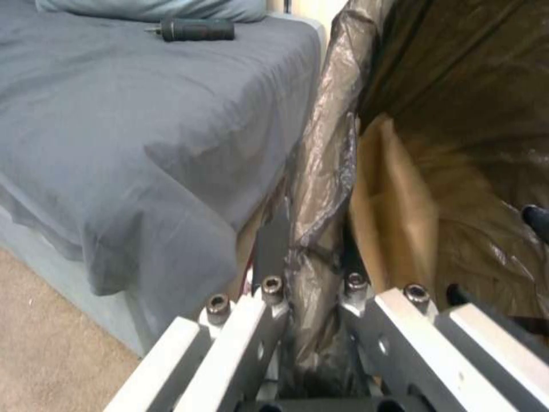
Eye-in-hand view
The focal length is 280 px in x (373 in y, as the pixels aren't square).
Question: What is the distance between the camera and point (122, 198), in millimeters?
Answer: 299 millimeters

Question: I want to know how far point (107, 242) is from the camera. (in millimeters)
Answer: 296 millimeters

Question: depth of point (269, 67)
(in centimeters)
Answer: 56.2 centimeters

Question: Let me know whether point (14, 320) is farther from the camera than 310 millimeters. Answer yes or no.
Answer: Yes

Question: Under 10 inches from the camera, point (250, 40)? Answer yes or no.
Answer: No

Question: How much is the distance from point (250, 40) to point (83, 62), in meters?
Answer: 0.339 meters

